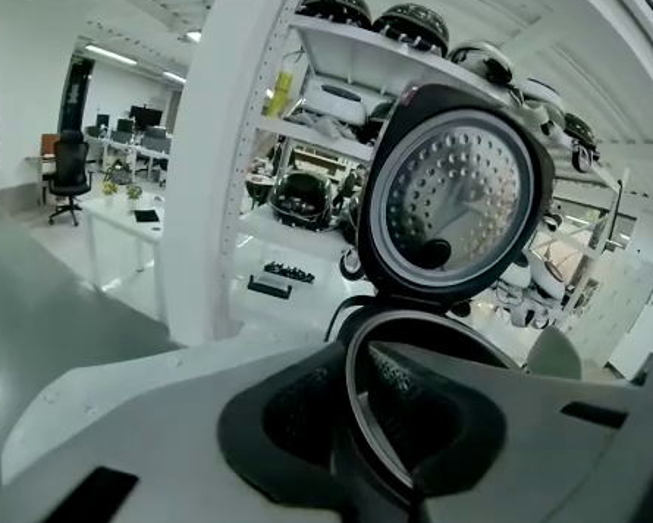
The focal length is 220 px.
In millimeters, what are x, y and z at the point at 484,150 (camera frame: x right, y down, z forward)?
(188, -130, 204)

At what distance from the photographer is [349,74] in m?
0.968

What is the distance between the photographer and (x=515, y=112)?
0.586 meters

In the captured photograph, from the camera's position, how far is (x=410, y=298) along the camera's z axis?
0.305m

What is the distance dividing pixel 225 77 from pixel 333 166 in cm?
539.2

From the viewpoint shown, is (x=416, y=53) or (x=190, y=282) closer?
(x=416, y=53)

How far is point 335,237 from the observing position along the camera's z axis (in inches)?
42.14

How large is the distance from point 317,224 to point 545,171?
92.6 centimetres

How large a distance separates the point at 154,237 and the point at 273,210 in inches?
28.57

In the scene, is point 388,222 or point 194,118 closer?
point 388,222

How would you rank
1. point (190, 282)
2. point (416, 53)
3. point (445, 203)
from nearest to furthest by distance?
point (445, 203), point (416, 53), point (190, 282)

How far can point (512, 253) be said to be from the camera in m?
0.267

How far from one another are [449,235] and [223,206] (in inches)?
34.49

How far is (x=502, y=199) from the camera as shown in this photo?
0.236 meters

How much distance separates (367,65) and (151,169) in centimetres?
580.7

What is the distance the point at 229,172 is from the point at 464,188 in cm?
85.5

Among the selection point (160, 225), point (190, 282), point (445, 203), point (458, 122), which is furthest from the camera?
point (160, 225)

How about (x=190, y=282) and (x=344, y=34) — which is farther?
(x=190, y=282)

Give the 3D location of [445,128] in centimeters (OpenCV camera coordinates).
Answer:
(12.6, -14.2, 19.2)

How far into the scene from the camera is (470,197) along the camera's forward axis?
240 millimetres

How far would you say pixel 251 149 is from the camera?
786mm

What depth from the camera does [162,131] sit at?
3.599 meters

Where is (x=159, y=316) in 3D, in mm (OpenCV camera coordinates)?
(-1044, 360, 1234)
